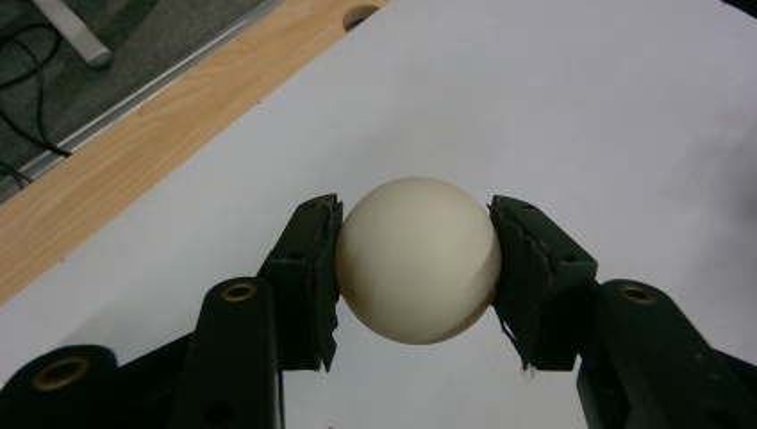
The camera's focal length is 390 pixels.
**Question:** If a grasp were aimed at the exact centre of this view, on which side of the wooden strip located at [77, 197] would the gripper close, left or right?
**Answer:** right

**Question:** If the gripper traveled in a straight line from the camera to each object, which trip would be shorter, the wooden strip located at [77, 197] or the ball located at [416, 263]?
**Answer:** the ball

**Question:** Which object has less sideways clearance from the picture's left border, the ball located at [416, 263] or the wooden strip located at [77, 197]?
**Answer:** the wooden strip

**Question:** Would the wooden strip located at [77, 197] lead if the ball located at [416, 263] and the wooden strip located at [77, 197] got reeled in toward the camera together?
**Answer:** no

